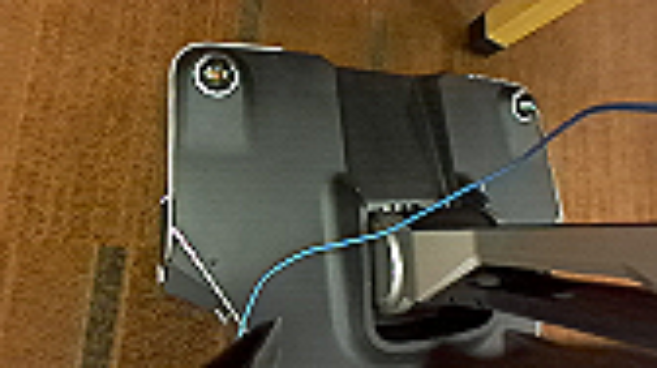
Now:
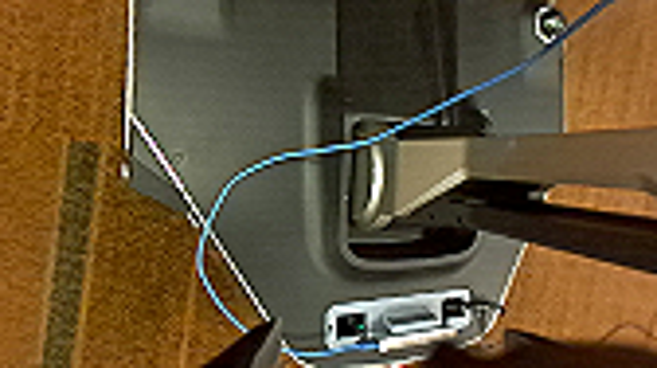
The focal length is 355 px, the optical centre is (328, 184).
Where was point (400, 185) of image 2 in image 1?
[419, 272]
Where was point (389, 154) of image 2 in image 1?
[404, 244]
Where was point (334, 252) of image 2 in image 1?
[362, 338]
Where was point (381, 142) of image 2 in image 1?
[397, 232]
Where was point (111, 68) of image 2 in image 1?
[138, 175]
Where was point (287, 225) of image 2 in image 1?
[315, 315]
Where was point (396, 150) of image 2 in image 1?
[411, 240]
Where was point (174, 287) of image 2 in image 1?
out of view
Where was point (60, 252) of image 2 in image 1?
[86, 358]
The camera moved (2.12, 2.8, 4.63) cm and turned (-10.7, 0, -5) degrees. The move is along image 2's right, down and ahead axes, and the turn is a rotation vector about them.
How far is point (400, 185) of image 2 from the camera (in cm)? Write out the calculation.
Match in image 1: (419, 272)
Lens distortion: small
With the camera's turn undone = (419, 272) rotated by (10.7, 0, 5) degrees = (411, 211)
Disparity in y = 211 - 185 = 26 px
Pixels from centre = 211 - 184 = 27 px
Depth = (focal length · move down - pixels from centre · move ahead) / disparity = (355 · 2.8 - 27 · 4.63) / 26 = (994 - 125.01) / 26 = 868.99 / 26 = 33.4 cm
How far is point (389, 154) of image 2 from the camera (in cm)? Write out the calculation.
Match in image 1: (404, 244)
Lens distortion: small
With the camera's turn undone = (404, 244) rotated by (10.7, 0, 5) degrees = (400, 183)
Disparity in y = 183 - 154 = 29 px
Pixels from centre = 183 - 184 = -1 px
Depth = (focal length · move down - pixels from centre · move ahead) / disparity = (355 · 2.8 - (-1) · 4.63) / 29 = (994 - (-4.63)) / 29 = 998.63 / 29 = 34.4 cm
